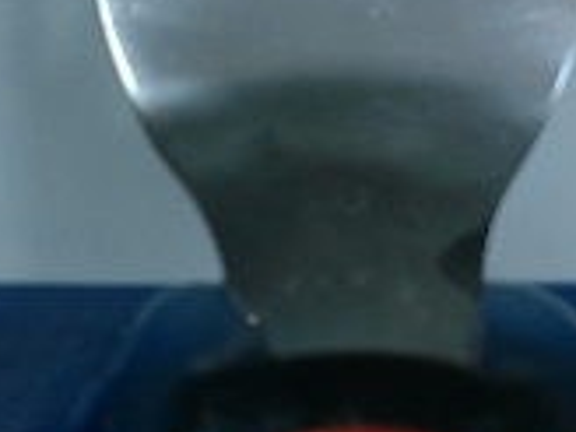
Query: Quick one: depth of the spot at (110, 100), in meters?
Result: Depth: 0.156 meters.
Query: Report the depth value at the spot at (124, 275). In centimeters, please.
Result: 14.6 centimeters, roughly.
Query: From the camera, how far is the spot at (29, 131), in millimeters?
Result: Depth: 153 millimeters.
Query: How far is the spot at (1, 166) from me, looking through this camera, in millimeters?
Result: The depth is 151 millimeters.
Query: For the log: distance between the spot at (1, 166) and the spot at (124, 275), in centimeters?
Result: About 2.4 centimeters.
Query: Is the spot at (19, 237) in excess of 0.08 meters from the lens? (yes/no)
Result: Yes.
